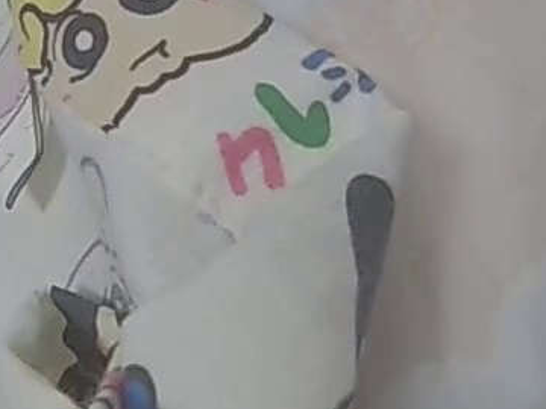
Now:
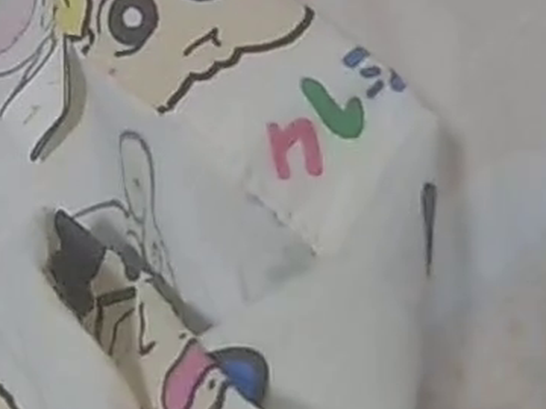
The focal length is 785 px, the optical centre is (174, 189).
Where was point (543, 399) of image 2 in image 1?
out of view
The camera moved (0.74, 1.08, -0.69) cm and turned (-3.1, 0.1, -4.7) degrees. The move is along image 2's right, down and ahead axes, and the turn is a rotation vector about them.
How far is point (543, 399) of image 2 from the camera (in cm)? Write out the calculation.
Same point in image 1: out of view, so can't triangulate
Depth by eye ≈ 10.3 cm
